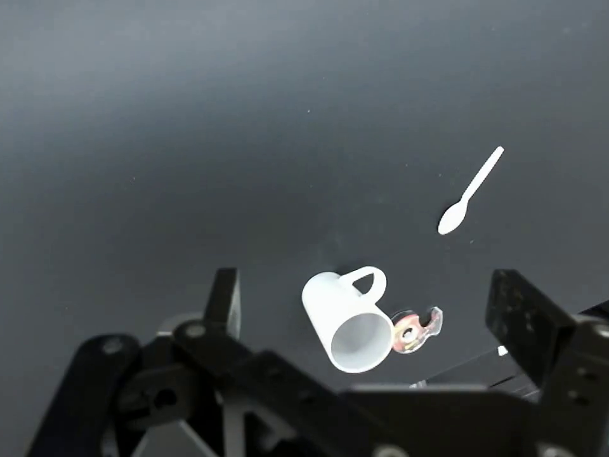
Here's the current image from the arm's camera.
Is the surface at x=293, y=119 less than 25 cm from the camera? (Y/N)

N

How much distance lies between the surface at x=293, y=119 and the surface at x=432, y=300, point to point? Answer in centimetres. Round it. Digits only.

36

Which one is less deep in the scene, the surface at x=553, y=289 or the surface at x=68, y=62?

surface at x=68, y=62

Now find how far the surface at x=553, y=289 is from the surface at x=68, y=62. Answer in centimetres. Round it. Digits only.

79

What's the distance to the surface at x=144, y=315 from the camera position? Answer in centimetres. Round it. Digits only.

61

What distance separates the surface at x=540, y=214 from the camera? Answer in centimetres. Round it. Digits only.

74

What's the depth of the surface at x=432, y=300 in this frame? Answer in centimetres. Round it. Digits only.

74

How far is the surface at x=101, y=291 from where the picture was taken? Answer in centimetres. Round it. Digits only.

58

